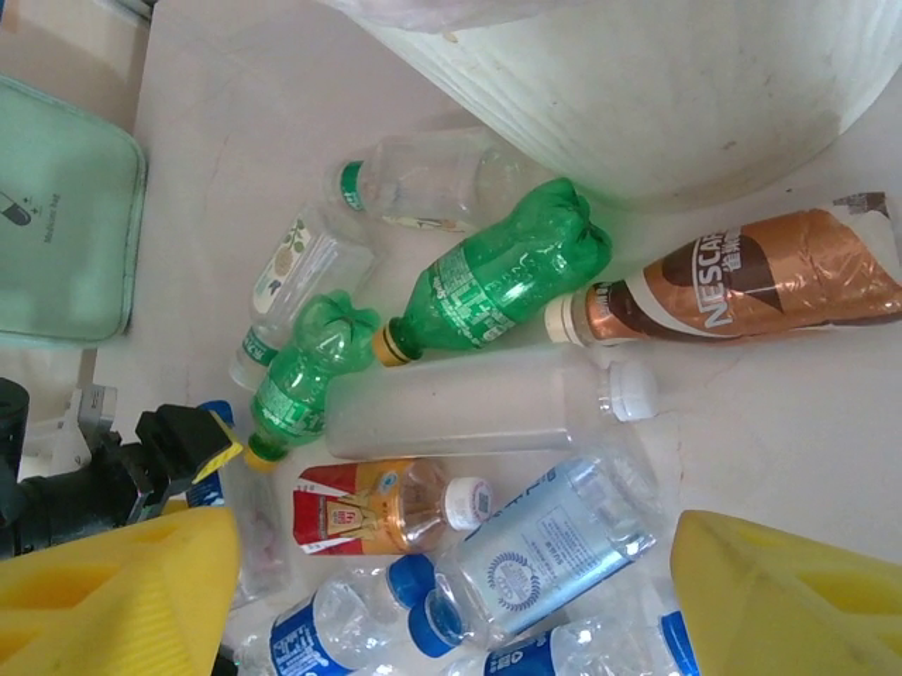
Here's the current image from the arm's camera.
- Suppose the green bottle located at 496,280 got nudged directly away from the white cap located at 634,386. Would it move to the left or right in the image?
- left
- Cutting the photo along a vertical line between the white cap located at 634,386 and the green bottle located at 496,280, which half, right or left, would the green bottle located at 496,280 end up in?
- left
- With only a small cloth at hand, which would be easier to cover completely, the white cap located at 634,386 or the green bottle located at 496,280?
- the white cap
- If your eyes travel up the frame, which of the green bottle located at 496,280 or the white cap located at 634,386 is the final one they meet?
- the green bottle
- If the white cap located at 634,386 and the green bottle located at 496,280 were each packed in a box cut exactly to size, which box would the green bottle located at 496,280 go into, the smaller box or the bigger box?
- the bigger box
